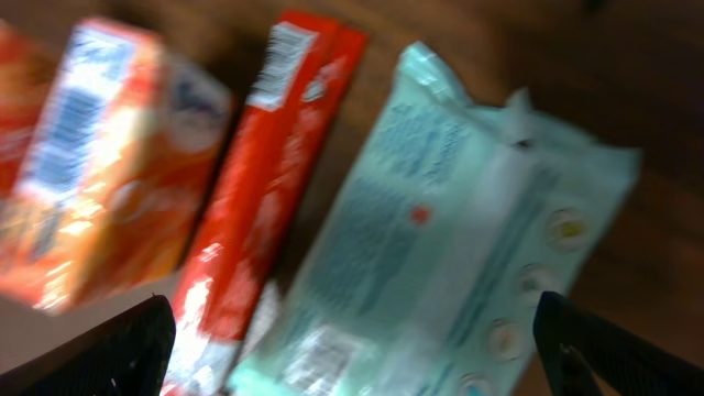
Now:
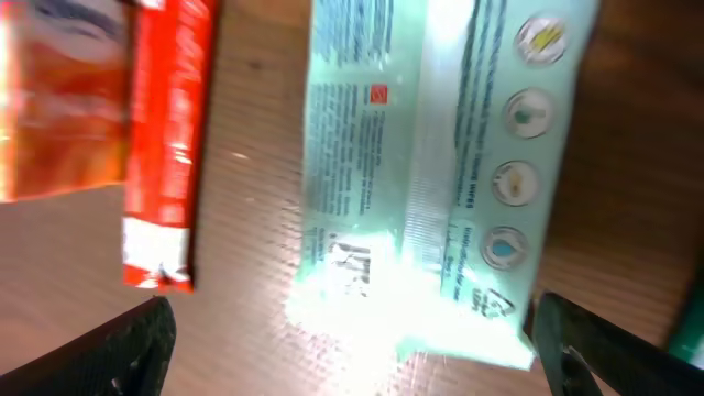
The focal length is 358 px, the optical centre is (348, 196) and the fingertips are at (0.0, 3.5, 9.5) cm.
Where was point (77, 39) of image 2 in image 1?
[189, 131]
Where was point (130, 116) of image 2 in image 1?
[209, 212]
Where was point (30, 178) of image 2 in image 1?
[100, 279]
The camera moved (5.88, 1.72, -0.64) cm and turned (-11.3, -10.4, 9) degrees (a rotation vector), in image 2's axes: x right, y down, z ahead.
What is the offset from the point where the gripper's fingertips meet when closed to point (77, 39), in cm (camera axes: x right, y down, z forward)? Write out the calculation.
In image 1: (189, 131)
Lens distortion: small
Corrected for the turn = (189, 131) rotated by (11.3, 10.4, -9) degrees = (243, 82)
Parallax in x = 243 - 77 = 166 px
Pixels from centre = 243 - 348 = -105 px
Depth = (focal length · move right - pixels from centre · move ahead) / parallax = (358 · 5.88 - (-105) · (-0.64)) / 166 = (2105.04 - 67.2) / 166 = 2037.84 / 166 = 12.3 cm
Right of the camera = (x - centre x) · depth / focal length = (77 - 348) · 12.3 / 358 = -9.3 cm
Down from the camera = (y - centre y) · depth / focal length = (39 - 196) · 12.3 / 358 = -5.4 cm
Offset = (right, down, depth) - fingertips = (-9.3, -5.4, 12.3) - (0.0, 3.5, 9.5) = (-9.3, -8.9, 2.8) cm
Between the fingers? no
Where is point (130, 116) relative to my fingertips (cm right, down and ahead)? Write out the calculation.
In image 1: (209, 212)
Lens distortion: small
Corrected for the turn = (209, 212) rotated by (11.3, 10.4, -9) degrees = (278, 158)
Parallax in x = 278 - 130 = 148 px
Pixels from centre = 278 - 348 = -70 px
Depth = (focal length · move right - pixels from centre · move ahead) / parallax = (358 · 5.88 - (-70) · (-0.64)) / 148 = (2105.04 - 44.8) / 148 = 2060.24 / 148 = 13.9 cm
Right of the camera = (x - centre x) · depth / focal length = (130 - 348) · 13.9 / 358 = -8.5 cm
Down from the camera = (y - centre y) · depth / focal length = (116 - 196) · 13.9 / 358 = -3.1 cm
Offset = (right, down, depth) - fingertips = (-8.5, -3.1, 13.9) - (0.0, 3.5, 9.5) = (-8.5, -6.6, 4.4) cm
Between the fingers? no
